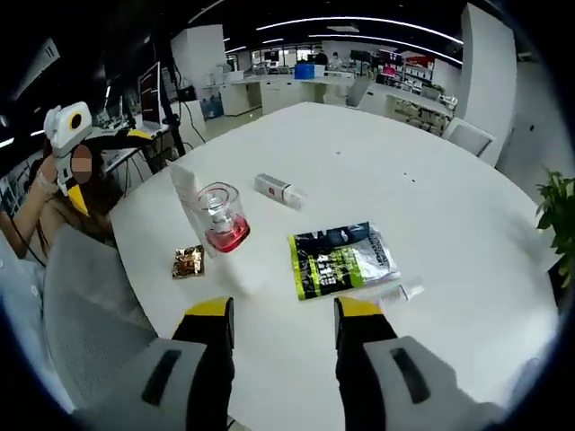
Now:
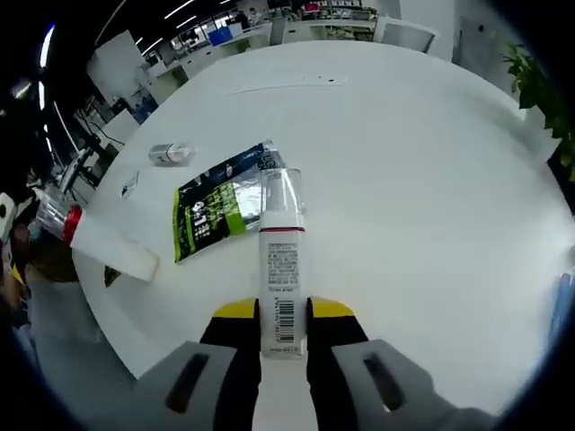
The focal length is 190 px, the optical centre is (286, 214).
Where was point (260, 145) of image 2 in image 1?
[367, 223]
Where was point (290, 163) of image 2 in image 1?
[391, 248]
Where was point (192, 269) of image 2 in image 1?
[311, 305]
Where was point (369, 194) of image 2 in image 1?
[431, 282]
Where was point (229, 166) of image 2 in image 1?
[345, 233]
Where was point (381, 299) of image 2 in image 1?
[426, 343]
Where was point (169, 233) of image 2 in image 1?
[286, 269]
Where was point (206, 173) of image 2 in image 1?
[323, 232]
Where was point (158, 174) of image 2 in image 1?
[265, 204]
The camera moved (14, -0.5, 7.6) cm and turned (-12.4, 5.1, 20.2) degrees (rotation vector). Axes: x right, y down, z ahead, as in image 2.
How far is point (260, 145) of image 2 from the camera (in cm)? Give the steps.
Match in image 1: (367, 223)
Lens distortion: too large to triangulate
Estimated depth ≈ 23.5 cm
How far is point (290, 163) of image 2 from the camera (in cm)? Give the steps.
Match in image 1: (391, 248)
Lens distortion: too large to triangulate
Estimated depth ≈ 21.1 cm
